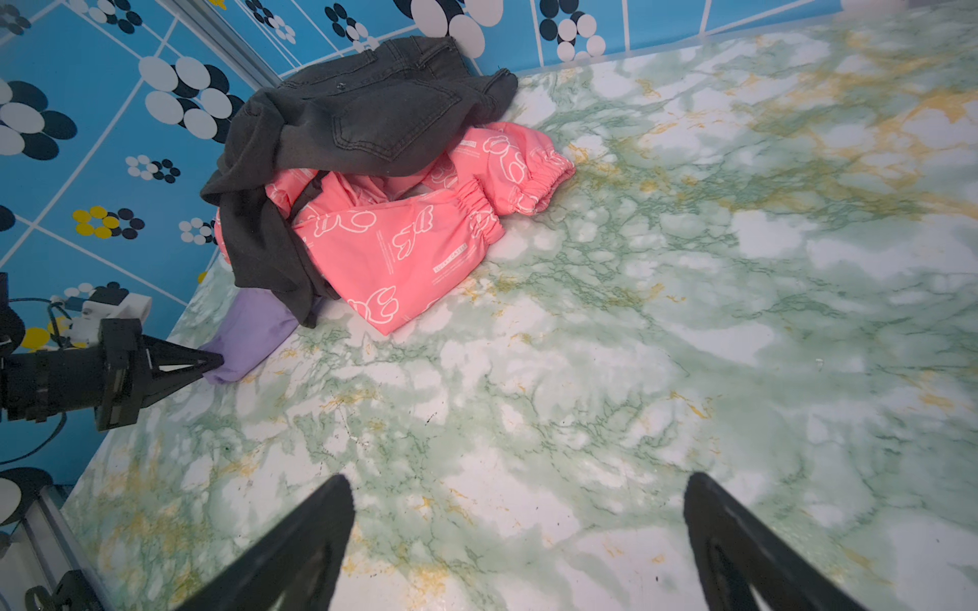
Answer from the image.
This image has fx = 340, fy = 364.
Looking at the picture, are the fingertips to the right or to the left of the coral-pink garment near (395, 251)? Right.
Tell me if the dark grey-black garment near (368, 113) is on the left or right side of the fingertips as seen in the image. Left.
The coral-pink garment near (395, 251) remains still. In the picture, must the dark grey-black garment near (368, 113) travel down or up to get to it? Down.
